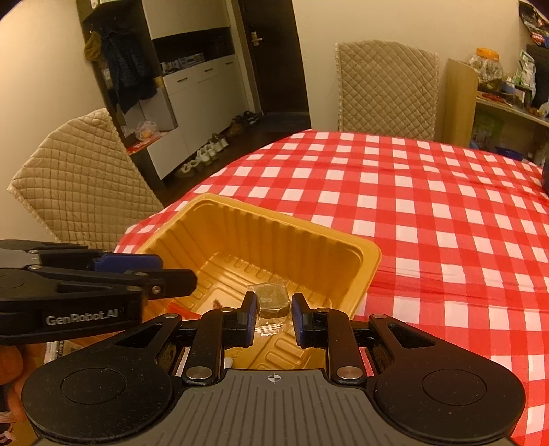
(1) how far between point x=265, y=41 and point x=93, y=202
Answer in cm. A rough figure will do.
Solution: Approx. 279 centimeters
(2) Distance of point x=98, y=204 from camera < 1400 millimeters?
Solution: Yes
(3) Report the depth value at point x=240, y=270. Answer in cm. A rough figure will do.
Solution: Approx. 29 centimeters
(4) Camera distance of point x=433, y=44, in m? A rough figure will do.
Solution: Approx. 0.75 meters
